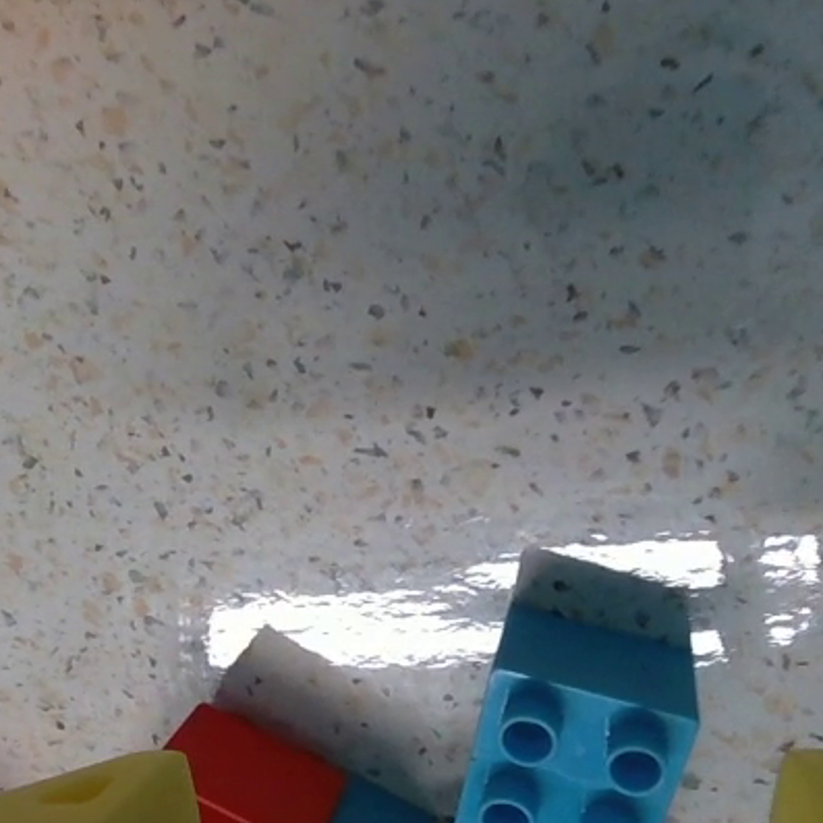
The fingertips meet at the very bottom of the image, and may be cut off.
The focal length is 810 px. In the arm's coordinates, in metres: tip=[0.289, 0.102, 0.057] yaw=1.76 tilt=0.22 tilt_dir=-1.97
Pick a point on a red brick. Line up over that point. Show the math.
Red brick: at (249, 815)
Spot straight below the gripper: (520, 645)
Gap right in the picture ≈ -0.045 m
Gap up in the picture ≈ -0.034 m
Picture right, in the arm's axes = (cos(yaw), sin(yaw)) = (cos(1.76), sin(1.76)) = (-0.188, 0.982)
Picture up, in the arm's axes = (-sin(yaw), cos(yaw)) = (-0.982, -0.188)
Move = gap right * picture right + gap up * picture up = -0.045 * (-0.188, 0.982) + (-0.034) * (-0.982, -0.188) = (0.042, -0.038) m
Target = tip + move = (0.289, 0.102) + (0.042, -0.038) = (0.331, 0.064) m
Distance to move = sqrt(0.042^2 + (-0.038)^2) = 0.057 m
Lined up to begin with (within 0.02 m)? 0.057 >= 0.02, so no
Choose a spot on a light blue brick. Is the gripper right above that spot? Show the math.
Light blue brick: at (571, 803)
Spot straight below the gripper: (520, 645)
Gap right in the picture ≈ 0.009 m
Gap up in the picture ≈ -0.026 m
Picture right, in the arm's axes = (cos(yaw), sin(yaw)) = (cos(1.76), sin(1.76)) = (-0.188, 0.982)
Picture up, in the arm's axes = (-sin(yaw), cos(yaw)) = (-0.982, -0.188)
Move = gap right * picture right + gap up * picture up = 0.009 * (-0.188, 0.982) + (-0.026) * (-0.982, -0.188) = (0.024, 0.014) m
Target = tip + move = (0.289, 0.102) + (0.024, 0.014) = (0.313, 0.116) m
Distance to move = sqrt(0.024^2 + 0.014^2) = 0.028 m
Lined up (within 0.02 m)? 0.028 >= 0.02, so no
